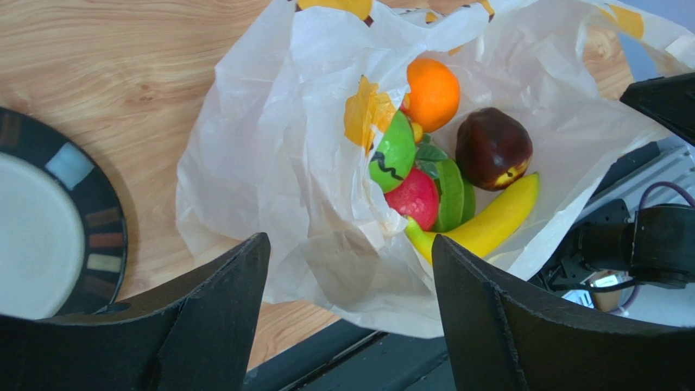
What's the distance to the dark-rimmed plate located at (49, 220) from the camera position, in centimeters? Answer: 28.0 centimeters.
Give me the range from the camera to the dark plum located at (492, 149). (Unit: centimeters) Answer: Its depth is about 33.6 centimeters.
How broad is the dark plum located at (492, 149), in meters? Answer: I'd estimate 0.078 meters.
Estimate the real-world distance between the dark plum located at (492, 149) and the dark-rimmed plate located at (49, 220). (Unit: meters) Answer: Looks like 0.388 meters.
